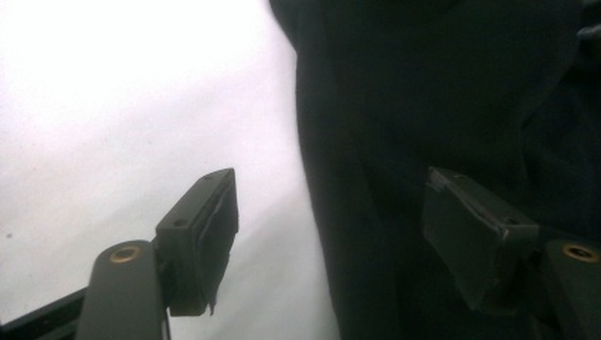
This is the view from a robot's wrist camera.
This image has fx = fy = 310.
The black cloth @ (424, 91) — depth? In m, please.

Along the camera's viewing axis, the black cloth @ (424, 91) is 0.186m out.

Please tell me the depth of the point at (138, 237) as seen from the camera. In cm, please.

The camera is separated from the point at (138, 237) by 13.1cm.

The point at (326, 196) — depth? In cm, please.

The point at (326, 196) is at a depth of 13.6cm.

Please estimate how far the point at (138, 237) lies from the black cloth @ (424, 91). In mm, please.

Taking depth into account, the point at (138, 237) and the black cloth @ (424, 91) are 173mm apart.

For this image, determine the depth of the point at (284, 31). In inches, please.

The distance from the camera to the point at (284, 31) is 8.2in.

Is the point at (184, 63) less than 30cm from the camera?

Yep

